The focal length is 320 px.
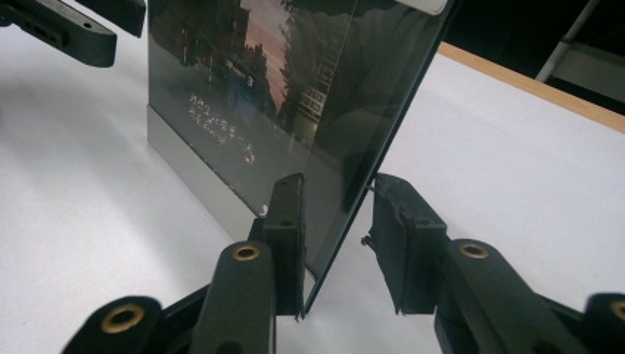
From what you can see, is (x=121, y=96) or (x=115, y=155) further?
(x=121, y=96)

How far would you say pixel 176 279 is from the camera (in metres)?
0.154

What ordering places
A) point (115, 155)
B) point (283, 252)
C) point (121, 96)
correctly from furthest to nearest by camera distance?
point (121, 96), point (115, 155), point (283, 252)

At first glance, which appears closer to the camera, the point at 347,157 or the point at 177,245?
the point at 347,157

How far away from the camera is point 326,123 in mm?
106

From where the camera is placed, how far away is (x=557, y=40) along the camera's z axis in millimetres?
1320

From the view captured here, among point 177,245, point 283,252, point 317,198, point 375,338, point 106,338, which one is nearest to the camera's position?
point 106,338

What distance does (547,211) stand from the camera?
0.215 meters

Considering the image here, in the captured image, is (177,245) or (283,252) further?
(177,245)

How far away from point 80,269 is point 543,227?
26.4cm

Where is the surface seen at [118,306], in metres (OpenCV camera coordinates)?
(-0.035, 0.023, 0.057)

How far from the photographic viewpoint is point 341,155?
0.291 feet

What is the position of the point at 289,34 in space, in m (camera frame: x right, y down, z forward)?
(-0.006, -0.040, 0.089)

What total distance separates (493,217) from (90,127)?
27.9 cm

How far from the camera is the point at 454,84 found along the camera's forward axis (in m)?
0.328

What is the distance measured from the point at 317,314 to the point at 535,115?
0.287 metres

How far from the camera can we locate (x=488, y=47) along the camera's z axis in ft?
4.800

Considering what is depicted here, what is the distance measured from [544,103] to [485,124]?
9.5cm

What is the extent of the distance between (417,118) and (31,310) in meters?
0.275

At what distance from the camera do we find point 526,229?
0.661ft

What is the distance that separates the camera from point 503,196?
0.720 feet

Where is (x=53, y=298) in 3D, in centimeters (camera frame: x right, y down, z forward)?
(-11.5, 5.4, 14.2)

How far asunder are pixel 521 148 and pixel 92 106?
33.9cm
